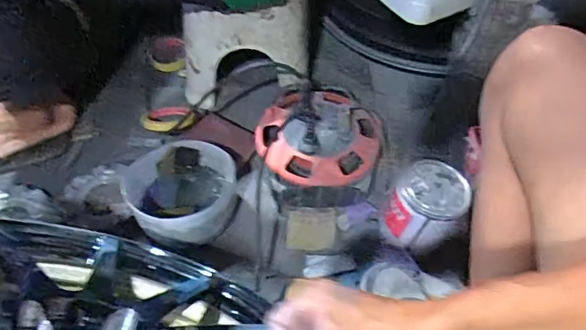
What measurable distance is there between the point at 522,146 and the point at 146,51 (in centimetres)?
73.9

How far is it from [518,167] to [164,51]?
0.72m

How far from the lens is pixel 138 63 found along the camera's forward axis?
0.96m

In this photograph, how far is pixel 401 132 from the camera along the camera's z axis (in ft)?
2.95

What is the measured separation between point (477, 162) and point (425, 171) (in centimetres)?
7.2

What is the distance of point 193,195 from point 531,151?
49.9 centimetres

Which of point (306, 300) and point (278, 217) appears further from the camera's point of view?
point (278, 217)

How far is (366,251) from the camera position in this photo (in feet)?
2.46

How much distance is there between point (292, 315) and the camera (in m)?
0.38

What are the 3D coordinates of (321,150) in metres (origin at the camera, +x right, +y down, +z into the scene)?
(0.044, -0.023, 0.762)

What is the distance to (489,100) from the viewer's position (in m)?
0.49

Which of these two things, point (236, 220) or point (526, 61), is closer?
point (526, 61)

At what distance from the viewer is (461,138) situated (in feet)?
2.50

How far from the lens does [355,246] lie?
757mm

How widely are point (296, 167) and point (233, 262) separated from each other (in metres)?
0.17

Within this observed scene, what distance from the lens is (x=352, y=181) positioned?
75.2cm

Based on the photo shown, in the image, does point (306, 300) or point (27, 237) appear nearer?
point (306, 300)

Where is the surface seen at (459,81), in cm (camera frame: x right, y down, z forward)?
(24.3, -12.1, 70.9)

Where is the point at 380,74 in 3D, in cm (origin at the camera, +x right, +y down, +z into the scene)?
(17.8, -18.4, 98.9)

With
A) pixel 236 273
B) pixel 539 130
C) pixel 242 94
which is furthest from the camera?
pixel 242 94

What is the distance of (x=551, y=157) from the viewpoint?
1.503 ft

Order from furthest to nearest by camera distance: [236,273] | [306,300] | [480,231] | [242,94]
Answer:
[242,94], [236,273], [480,231], [306,300]

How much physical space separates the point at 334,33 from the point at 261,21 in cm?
27.3
